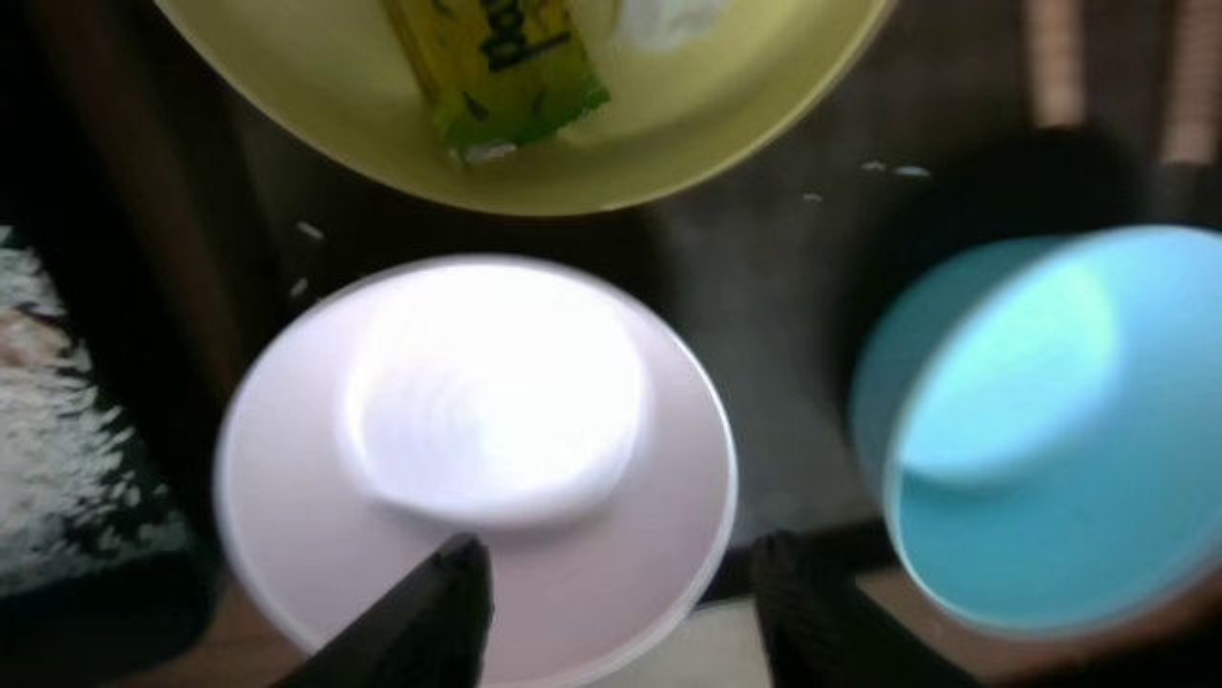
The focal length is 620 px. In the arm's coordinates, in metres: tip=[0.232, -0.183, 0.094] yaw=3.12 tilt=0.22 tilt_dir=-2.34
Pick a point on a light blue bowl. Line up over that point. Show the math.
Light blue bowl: pixel (1037, 385)
Spot straight below the gripper: (563, 368)
Gap right in the picture ≈ 0.160 m
Gap up in the picture ≈ -0.012 m
Picture right, in the arm's axes = (cos(yaw), sin(yaw)) = (cos(3.12), sin(3.12)) = (-1.000, 0.022)
Picture up, in the arm's axes = (-sin(yaw), cos(yaw)) = (-0.022, -1.000)
Move = gap right × picture right + gap up × picture up = 0.160 × (-1.000, 0.022) + (-0.012) × (-0.022, -1.000) = (-0.160, 0.016) m
New position = tip + move = (0.232, -0.183) + (-0.160, 0.016) = (0.072, -0.167) m
Distance to move = √((-0.160)² + 0.016²) = 0.161 m
Lined up before moving (within 0.02 m)? 0.161 ≥ 0.02, so no
